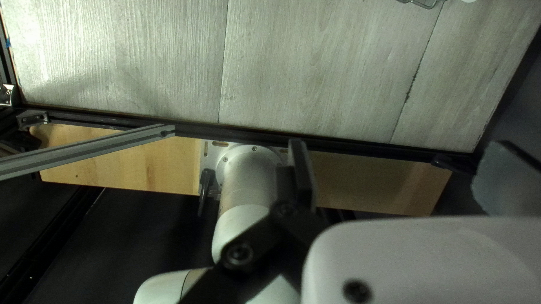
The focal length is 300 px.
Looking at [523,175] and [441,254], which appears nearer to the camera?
[441,254]

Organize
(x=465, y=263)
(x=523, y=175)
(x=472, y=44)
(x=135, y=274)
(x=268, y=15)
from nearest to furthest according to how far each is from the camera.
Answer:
1. (x=465, y=263)
2. (x=523, y=175)
3. (x=268, y=15)
4. (x=472, y=44)
5. (x=135, y=274)

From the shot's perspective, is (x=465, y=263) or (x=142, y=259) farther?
(x=142, y=259)

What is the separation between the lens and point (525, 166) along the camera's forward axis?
0.404 feet

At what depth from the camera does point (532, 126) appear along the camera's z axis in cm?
48.9

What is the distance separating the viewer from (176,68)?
0.466 meters

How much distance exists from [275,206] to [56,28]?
0.483m

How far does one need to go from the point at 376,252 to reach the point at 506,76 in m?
0.575

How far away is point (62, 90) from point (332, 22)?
1.407 feet

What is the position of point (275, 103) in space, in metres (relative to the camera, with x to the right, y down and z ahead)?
(0.015, -0.076, 0.501)

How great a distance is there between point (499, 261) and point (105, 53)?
0.510 m

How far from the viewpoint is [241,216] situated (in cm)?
38.0

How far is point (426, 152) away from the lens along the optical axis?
546 millimetres

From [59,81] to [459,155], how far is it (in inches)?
27.27

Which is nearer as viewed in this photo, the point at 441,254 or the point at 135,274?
the point at 441,254

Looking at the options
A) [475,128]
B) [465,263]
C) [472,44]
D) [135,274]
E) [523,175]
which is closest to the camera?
[465,263]

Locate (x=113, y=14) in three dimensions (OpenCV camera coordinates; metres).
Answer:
(-0.214, -0.191, 0.426)

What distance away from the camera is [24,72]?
46.1 cm

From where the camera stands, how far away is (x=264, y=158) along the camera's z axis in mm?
490

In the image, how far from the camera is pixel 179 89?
48.3 cm

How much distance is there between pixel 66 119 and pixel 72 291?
0.368 m

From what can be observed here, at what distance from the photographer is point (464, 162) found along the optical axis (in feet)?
1.794

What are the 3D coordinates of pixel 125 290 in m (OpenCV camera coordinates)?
(-0.287, 0.287, 0.618)
